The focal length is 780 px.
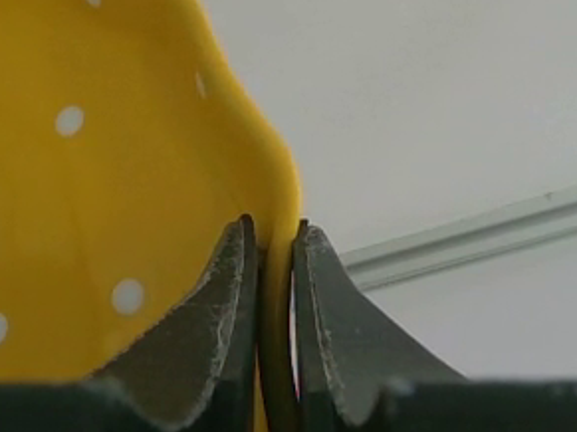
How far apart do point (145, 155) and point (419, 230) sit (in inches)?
17.95

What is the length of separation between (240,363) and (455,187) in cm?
47.1

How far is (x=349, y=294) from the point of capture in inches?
4.22

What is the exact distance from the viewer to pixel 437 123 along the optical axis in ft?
1.447

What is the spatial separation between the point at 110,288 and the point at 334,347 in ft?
0.318

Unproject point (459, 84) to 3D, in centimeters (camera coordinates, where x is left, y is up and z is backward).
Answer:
(-8.9, 6.9, -40.0)

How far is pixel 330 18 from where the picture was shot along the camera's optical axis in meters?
0.324

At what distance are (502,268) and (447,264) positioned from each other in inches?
1.69

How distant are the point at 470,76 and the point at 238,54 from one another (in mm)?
130

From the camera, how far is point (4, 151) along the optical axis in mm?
193

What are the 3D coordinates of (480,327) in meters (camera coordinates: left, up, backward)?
(-0.148, -0.085, -0.608)

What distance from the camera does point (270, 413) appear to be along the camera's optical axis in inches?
4.28

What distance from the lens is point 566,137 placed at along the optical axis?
49.6 cm

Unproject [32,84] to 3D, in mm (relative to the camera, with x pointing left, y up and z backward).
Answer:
(64, 33, -192)

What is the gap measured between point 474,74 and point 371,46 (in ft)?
0.237

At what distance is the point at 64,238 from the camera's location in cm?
18.2

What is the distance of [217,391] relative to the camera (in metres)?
0.075

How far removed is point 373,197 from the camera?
527mm
